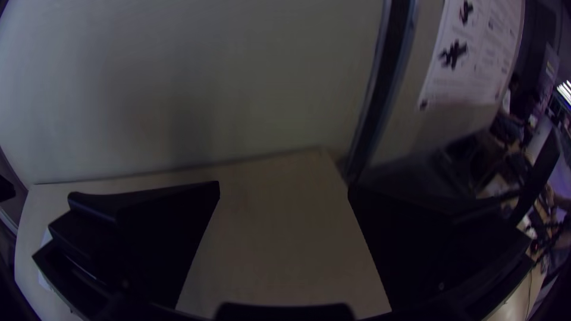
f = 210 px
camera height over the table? ~14.8 in.
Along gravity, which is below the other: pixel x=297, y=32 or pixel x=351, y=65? Pixel x=351, y=65.
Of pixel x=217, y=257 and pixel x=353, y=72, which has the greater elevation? Pixel x=353, y=72.
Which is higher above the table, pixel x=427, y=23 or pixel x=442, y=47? Pixel x=427, y=23.
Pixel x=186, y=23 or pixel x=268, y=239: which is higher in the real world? Pixel x=186, y=23.
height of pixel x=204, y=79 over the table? ~8.7 in.
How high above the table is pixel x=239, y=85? ~7.7 in.
